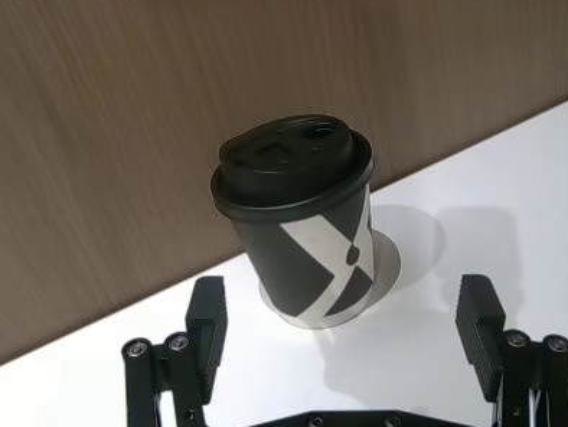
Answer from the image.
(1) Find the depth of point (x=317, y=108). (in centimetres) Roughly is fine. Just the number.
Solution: 39
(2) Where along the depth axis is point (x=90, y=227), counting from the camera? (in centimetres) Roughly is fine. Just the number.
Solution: 36
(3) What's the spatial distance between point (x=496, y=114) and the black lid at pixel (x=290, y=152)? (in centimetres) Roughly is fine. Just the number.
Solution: 24
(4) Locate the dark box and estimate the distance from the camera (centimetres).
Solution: No dark box visible
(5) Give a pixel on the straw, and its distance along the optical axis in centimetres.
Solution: Not in this picture
